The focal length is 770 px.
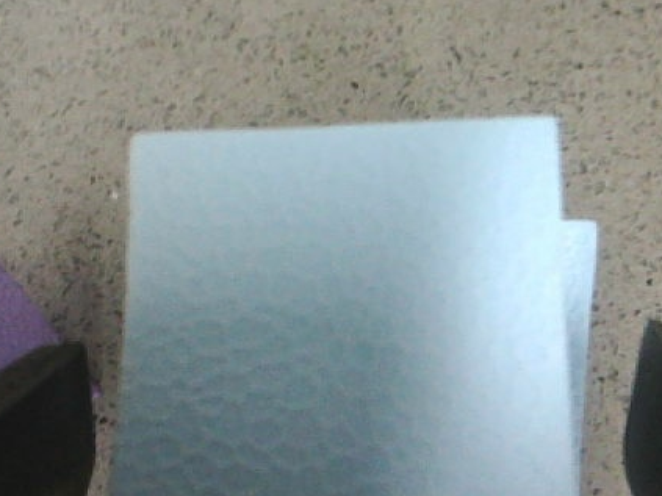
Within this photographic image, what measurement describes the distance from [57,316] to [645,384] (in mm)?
190

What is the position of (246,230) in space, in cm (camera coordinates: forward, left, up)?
(10.4, 1.1, 0.2)

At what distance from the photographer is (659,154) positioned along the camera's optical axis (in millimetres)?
214

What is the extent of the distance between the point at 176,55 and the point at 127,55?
0.017 m

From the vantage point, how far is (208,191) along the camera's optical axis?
0.347 feet

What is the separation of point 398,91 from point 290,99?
34mm

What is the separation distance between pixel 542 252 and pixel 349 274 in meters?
0.025

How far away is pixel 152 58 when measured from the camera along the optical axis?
250 mm

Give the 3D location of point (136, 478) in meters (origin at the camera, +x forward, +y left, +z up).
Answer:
(0.101, 0.025, -0.029)

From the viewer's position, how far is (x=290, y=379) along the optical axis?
99mm

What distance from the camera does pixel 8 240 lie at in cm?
24.9

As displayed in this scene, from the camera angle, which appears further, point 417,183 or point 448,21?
point 448,21

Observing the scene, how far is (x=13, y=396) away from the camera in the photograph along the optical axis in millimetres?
84

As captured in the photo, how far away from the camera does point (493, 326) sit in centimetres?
9.6

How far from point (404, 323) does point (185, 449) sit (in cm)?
3.2

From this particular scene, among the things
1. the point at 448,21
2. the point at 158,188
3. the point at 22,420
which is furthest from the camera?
the point at 448,21

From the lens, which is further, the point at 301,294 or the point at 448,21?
the point at 448,21

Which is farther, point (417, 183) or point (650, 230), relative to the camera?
point (650, 230)

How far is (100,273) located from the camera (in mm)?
241

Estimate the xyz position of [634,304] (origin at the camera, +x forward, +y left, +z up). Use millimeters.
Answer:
(209, -83, -15)

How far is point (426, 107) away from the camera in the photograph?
22.9cm

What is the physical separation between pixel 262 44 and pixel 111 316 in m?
0.097

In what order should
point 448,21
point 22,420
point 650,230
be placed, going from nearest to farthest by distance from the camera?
point 22,420 → point 650,230 → point 448,21
